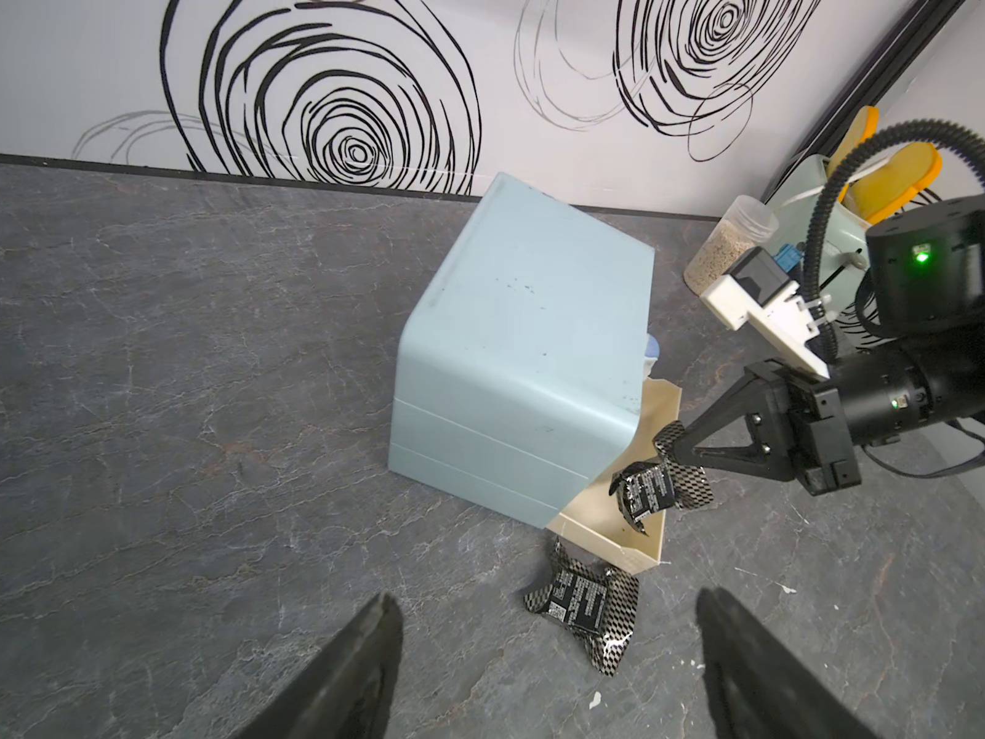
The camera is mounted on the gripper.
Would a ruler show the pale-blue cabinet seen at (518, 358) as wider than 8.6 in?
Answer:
nope
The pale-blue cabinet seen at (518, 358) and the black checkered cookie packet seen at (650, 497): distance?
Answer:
approx. 6.1 in
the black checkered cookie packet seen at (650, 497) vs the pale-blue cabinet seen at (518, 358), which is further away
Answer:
the black checkered cookie packet
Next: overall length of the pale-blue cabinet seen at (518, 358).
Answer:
approx. 8.6 in
